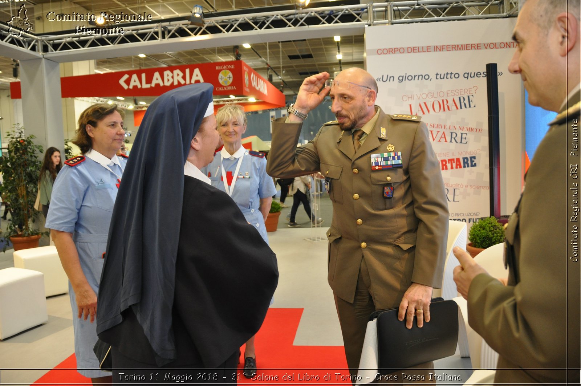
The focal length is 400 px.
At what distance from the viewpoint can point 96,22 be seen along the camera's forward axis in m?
5.93

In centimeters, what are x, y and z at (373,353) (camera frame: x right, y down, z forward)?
(33, 64, 159)

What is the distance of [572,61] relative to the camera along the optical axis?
2.23 ft

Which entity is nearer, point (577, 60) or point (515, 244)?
point (577, 60)

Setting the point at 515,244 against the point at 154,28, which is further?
the point at 154,28

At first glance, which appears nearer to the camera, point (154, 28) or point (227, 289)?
point (227, 289)

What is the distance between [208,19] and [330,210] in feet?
21.7

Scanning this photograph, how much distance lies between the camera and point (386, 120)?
194 centimetres

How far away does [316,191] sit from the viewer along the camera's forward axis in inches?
314

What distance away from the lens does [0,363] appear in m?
3.15

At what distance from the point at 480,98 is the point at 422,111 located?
738 millimetres

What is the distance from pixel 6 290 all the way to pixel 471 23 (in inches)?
234

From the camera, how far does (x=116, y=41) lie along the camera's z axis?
6621 millimetres

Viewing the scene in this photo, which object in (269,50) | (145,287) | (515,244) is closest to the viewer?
(515,244)

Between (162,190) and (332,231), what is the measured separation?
1080 mm

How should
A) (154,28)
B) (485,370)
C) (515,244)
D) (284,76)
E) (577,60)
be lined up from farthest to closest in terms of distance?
1. (284,76)
2. (154,28)
3. (485,370)
4. (515,244)
5. (577,60)

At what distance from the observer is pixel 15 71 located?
386 inches

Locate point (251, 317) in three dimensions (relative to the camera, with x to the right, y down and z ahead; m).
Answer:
(-0.13, 0.40, 1.29)

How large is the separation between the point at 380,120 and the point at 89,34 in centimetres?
643

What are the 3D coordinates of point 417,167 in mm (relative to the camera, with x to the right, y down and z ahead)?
(562, -111, 1777)

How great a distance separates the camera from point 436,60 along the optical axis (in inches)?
204

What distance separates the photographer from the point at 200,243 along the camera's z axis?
1.21 meters

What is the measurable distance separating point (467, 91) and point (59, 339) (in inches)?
209
